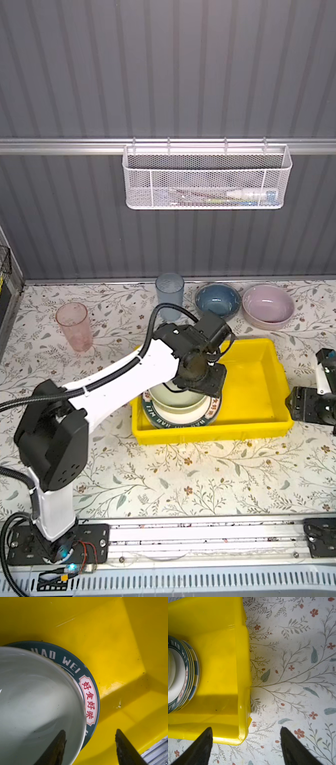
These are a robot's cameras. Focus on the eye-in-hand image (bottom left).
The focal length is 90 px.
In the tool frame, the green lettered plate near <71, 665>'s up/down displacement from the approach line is 39 mm up.
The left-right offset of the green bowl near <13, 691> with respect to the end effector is 114 mm to the left.
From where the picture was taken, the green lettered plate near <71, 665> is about 156 mm away.
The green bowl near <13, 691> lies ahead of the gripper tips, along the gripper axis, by 61 mm.
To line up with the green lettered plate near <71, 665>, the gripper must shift left.
